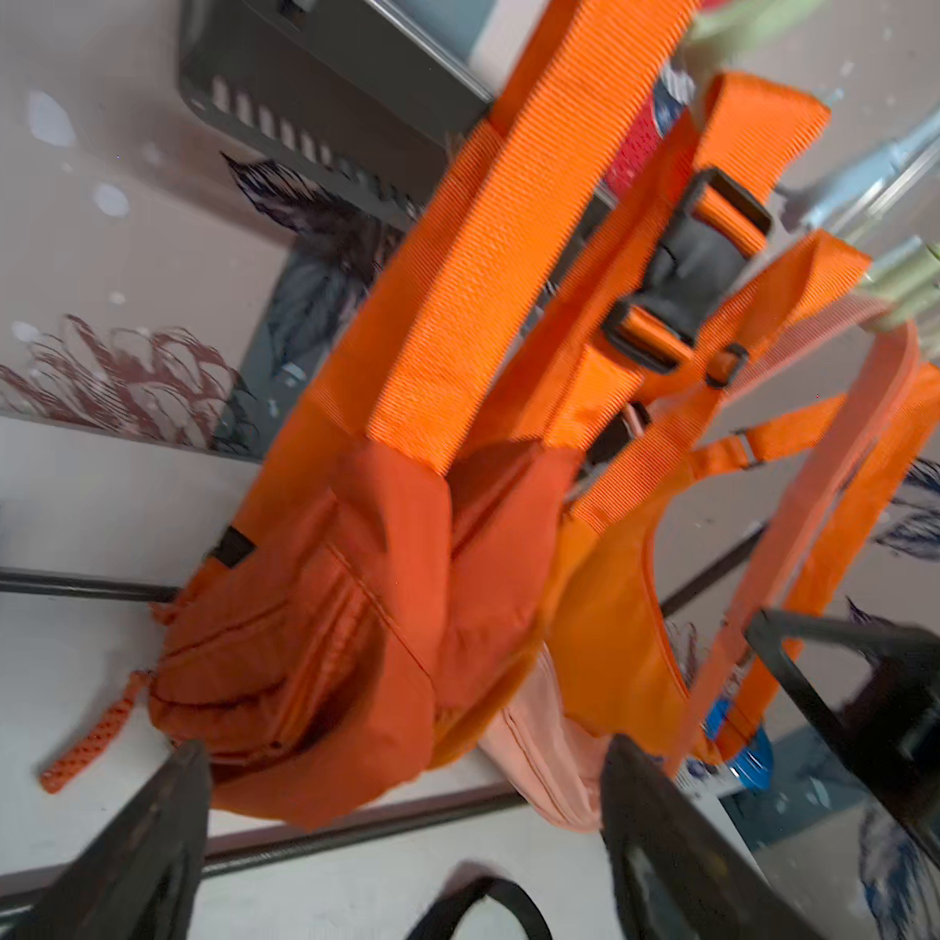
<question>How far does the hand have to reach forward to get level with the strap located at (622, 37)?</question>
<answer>About 5 in.</answer>
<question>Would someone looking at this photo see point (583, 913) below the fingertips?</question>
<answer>Yes.</answer>
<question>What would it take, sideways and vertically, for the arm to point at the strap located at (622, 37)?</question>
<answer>Right by 3 in; up by 5 in.</answer>
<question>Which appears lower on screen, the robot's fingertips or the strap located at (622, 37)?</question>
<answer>The robot's fingertips.</answer>
